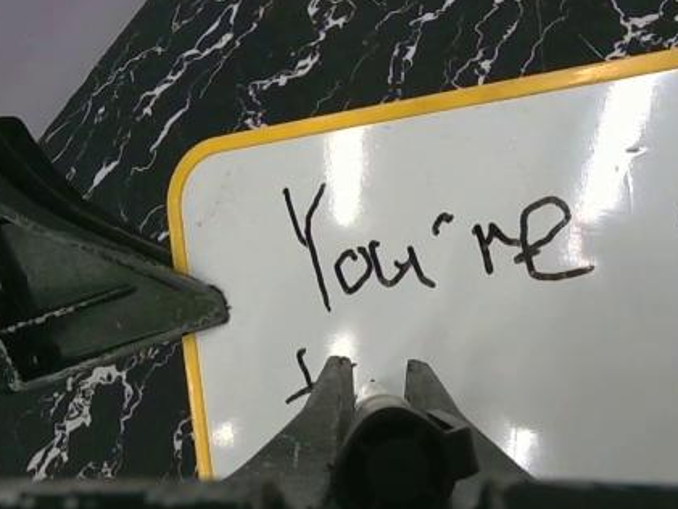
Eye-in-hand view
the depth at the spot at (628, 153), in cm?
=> 18.7
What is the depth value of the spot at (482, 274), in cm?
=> 20.6
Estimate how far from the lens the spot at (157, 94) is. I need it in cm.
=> 59.2
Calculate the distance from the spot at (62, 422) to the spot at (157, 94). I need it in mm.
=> 304
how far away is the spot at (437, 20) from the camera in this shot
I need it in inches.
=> 19.9
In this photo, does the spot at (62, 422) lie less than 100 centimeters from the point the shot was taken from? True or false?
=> True
